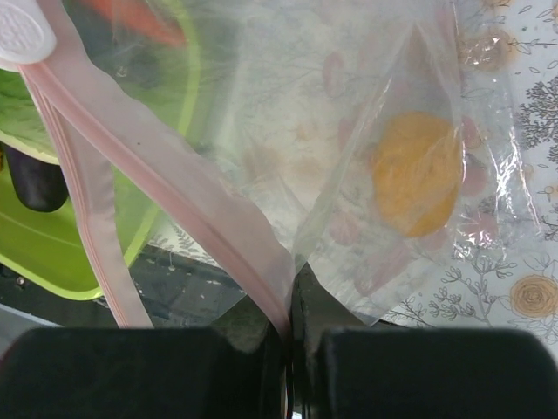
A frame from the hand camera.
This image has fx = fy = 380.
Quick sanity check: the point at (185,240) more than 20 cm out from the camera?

Yes.

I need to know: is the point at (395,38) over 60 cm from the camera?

No.

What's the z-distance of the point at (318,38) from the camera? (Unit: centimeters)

31.0 cm.

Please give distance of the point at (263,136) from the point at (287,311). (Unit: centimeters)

26.7 cm.

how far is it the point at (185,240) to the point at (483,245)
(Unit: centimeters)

27.9 cm.

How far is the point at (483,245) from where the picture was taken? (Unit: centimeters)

31.1 cm.

